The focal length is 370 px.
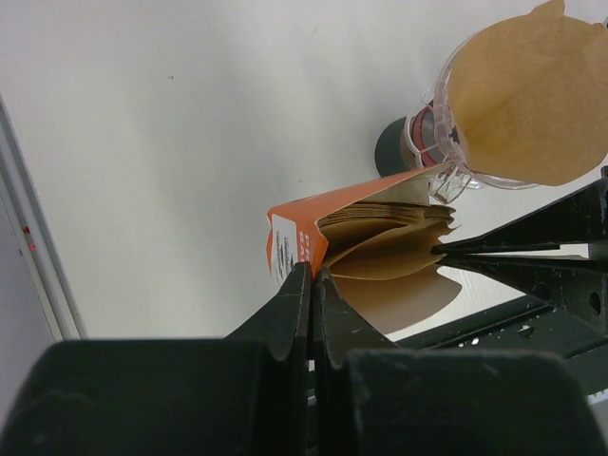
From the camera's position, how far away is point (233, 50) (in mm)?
428

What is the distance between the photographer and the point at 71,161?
42.2 cm

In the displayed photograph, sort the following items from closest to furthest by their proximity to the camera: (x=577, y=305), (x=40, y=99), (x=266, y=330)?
(x=266, y=330) < (x=577, y=305) < (x=40, y=99)

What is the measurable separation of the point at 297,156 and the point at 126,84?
213 millimetres

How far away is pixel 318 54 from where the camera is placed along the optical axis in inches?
17.06

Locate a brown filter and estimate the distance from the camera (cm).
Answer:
[532,95], 24.6 cm

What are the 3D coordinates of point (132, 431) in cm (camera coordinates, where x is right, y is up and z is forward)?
(-1.4, -1.6, 3.0)

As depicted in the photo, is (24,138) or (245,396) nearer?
(245,396)

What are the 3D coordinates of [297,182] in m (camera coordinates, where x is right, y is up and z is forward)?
(-0.013, 0.053, 0.436)

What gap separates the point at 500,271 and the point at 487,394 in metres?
0.168

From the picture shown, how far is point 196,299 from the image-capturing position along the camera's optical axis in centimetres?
43.4

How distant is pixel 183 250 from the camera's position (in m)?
0.431

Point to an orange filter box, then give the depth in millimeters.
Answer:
(294, 237), 161 millimeters

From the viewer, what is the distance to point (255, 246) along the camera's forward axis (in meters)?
0.435

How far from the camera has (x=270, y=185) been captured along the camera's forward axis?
43.4cm

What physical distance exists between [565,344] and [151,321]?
50.4cm

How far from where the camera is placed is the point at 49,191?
1.384ft

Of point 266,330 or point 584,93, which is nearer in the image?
point 266,330

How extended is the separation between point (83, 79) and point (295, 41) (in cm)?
24.8

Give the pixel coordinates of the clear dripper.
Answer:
(446,142)
